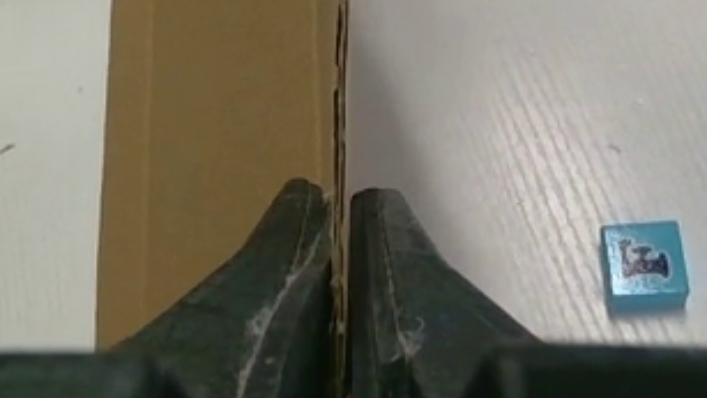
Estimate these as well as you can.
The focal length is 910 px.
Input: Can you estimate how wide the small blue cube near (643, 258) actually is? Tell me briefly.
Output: Around 0.03 meters across.
